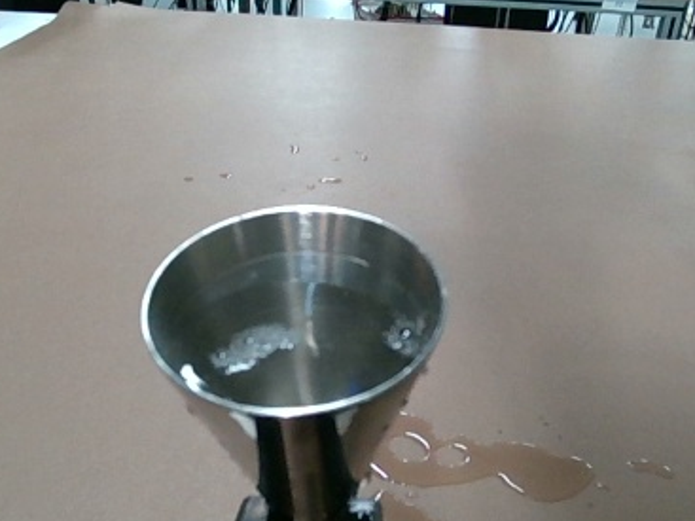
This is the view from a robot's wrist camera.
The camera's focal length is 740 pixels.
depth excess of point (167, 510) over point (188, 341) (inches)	6.9
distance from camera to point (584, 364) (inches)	16.0
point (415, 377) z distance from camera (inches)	4.8
